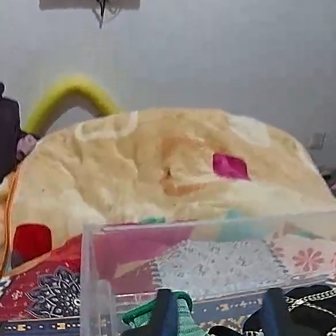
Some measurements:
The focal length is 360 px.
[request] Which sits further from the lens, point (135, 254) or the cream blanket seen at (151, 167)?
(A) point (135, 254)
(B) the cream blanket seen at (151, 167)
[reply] B
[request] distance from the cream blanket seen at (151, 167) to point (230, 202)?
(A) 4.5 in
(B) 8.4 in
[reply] B
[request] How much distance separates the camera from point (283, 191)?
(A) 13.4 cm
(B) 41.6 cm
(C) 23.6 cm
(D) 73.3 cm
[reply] D
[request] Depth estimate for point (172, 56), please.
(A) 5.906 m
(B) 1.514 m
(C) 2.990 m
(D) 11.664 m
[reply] B
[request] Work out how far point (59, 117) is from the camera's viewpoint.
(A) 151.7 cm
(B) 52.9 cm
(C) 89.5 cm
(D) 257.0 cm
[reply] A
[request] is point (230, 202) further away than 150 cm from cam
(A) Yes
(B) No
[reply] B
